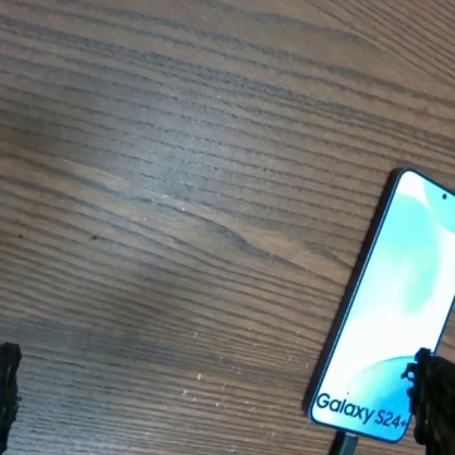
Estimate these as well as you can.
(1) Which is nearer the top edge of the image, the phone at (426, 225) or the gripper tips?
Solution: The phone at (426, 225).
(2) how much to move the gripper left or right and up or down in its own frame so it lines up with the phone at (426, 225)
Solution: 124 millimeters to the right; 34 millimeters down.
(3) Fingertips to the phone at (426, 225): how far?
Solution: 198 millimeters.
